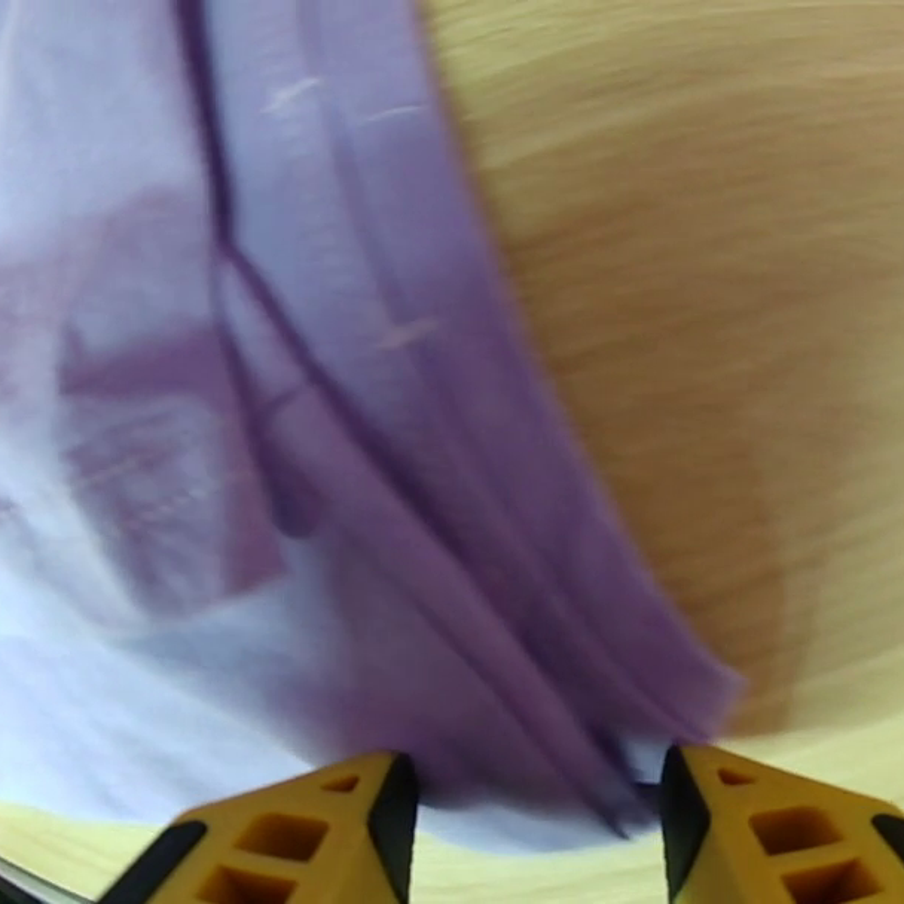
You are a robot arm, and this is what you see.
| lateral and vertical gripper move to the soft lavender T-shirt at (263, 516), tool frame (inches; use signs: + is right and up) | -1.6, 1.6 |
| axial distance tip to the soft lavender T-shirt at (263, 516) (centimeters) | 1.4 |
